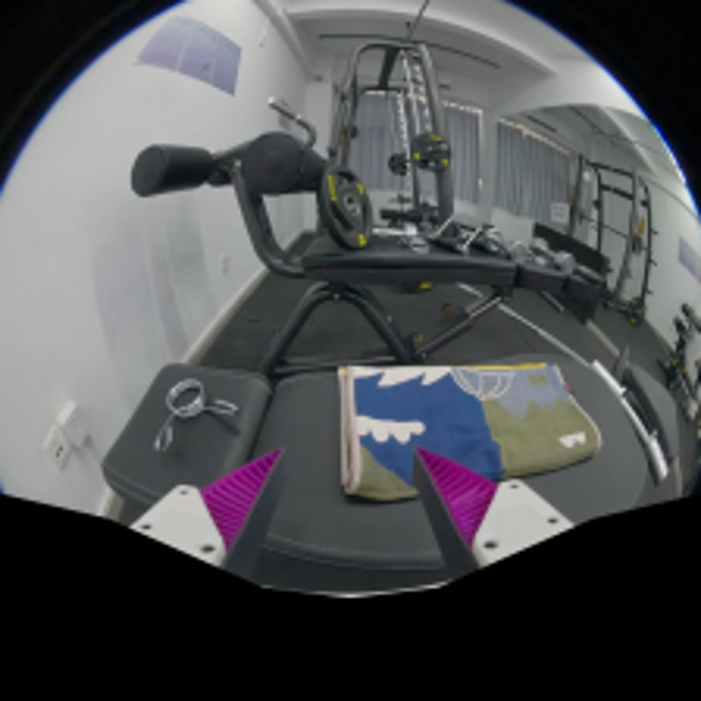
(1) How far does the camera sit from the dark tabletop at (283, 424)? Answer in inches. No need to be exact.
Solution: Its depth is about 13 in.
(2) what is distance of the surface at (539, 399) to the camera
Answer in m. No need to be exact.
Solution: The depth is 0.33 m.
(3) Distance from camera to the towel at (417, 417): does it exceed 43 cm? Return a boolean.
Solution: False
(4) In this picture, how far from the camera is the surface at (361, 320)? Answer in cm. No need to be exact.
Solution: Around 164 cm.
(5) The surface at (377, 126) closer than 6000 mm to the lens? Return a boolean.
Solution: True
